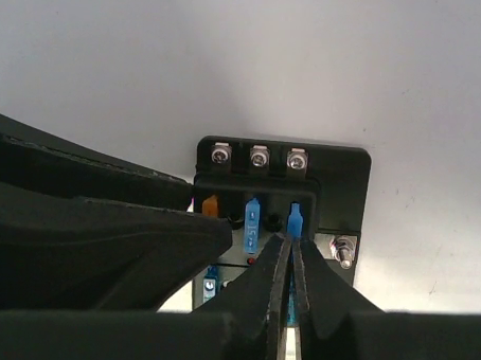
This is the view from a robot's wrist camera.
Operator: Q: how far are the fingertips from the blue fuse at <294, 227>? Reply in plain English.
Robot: Approximately 0.4 in.
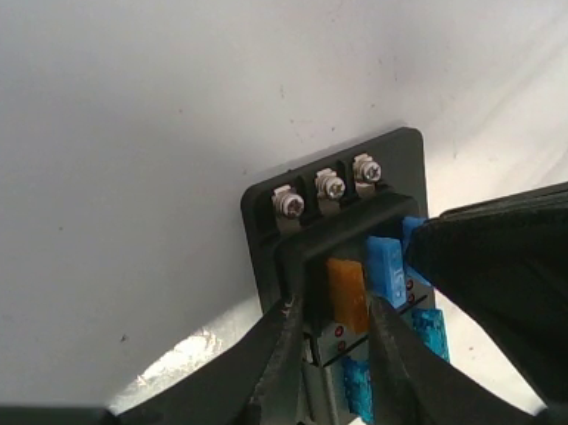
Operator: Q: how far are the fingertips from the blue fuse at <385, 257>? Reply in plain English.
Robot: Approximately 0.9 in.
